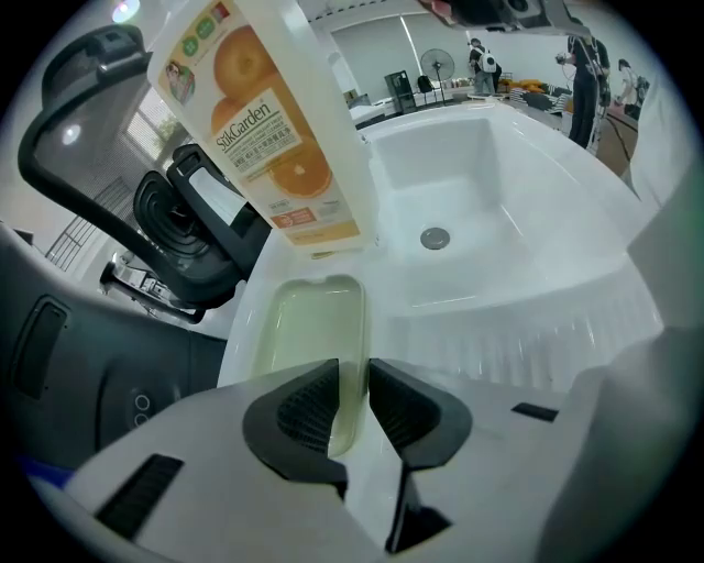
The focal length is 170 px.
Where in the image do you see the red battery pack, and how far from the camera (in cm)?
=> No red battery pack in view.
Where in the image do you see a drain, and how far from the camera (in cm)?
=> (x=436, y=236), 29cm
From the surface at (x=204, y=274), how far is the surface at (x=431, y=187) in cm? No need to be exact. Digits only.
=> 63
